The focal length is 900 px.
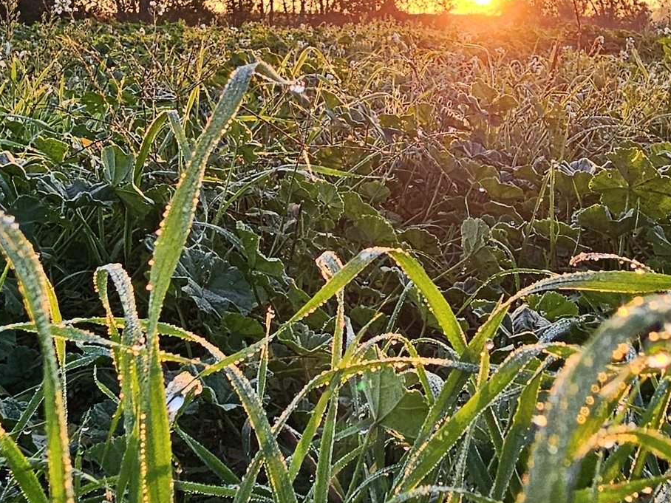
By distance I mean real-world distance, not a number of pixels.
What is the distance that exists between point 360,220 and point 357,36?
5513 millimetres

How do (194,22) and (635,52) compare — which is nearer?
(635,52)

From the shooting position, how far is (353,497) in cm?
84

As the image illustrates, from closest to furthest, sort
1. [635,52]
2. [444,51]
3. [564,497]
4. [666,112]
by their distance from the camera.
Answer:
[564,497] < [666,112] < [635,52] < [444,51]

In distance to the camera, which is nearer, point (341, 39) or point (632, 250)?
point (632, 250)

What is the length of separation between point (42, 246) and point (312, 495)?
1171 mm

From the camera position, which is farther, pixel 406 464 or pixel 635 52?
pixel 635 52

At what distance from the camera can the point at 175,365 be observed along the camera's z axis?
1.49 meters

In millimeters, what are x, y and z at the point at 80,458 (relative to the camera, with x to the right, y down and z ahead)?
(-296, 242, 1111)

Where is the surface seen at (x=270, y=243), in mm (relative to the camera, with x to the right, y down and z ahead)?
(-134, -19, 1940)

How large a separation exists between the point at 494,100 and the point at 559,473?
2.73 m

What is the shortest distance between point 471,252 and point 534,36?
5831 mm

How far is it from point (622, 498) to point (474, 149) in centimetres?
196

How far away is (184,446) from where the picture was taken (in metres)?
1.35

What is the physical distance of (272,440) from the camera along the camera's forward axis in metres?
0.73

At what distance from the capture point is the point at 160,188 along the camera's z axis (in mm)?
1827

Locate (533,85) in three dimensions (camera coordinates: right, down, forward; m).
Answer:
(0.69, -0.58, 3.04)

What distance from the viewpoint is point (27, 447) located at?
1.21 metres

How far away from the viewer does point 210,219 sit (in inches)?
78.2

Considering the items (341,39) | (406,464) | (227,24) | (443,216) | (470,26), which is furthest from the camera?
(227,24)

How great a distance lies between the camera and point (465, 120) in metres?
2.79

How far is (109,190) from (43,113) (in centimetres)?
123

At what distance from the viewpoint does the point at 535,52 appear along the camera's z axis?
5.26 meters
